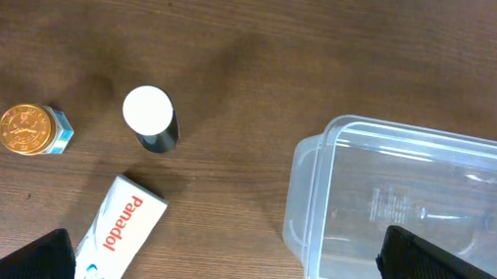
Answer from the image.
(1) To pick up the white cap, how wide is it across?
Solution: 3.1 cm, roughly.
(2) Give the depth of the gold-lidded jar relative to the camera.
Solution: Approximately 24.2 cm.
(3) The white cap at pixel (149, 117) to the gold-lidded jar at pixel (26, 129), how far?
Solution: That's roughly 11.5 cm.
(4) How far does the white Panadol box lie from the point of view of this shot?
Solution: 26.3 cm from the camera.
